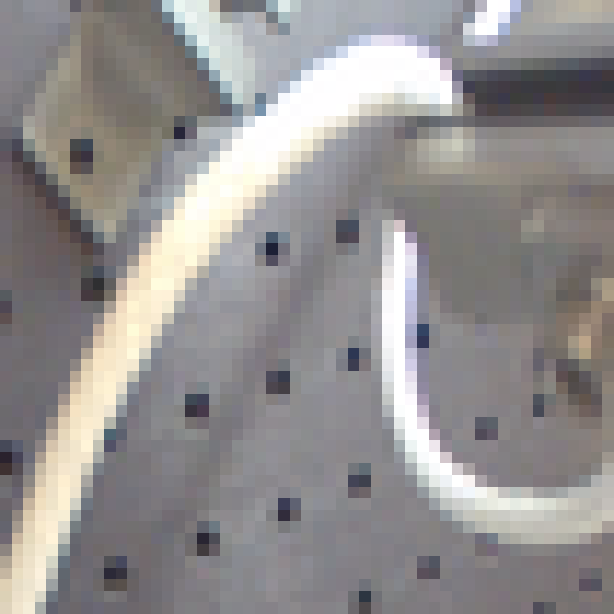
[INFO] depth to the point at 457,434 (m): 0.333
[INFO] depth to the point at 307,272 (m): 0.295
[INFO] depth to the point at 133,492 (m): 0.266
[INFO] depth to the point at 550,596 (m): 0.367
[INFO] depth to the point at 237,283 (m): 0.281
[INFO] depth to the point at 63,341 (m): 0.253
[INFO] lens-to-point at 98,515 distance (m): 0.261
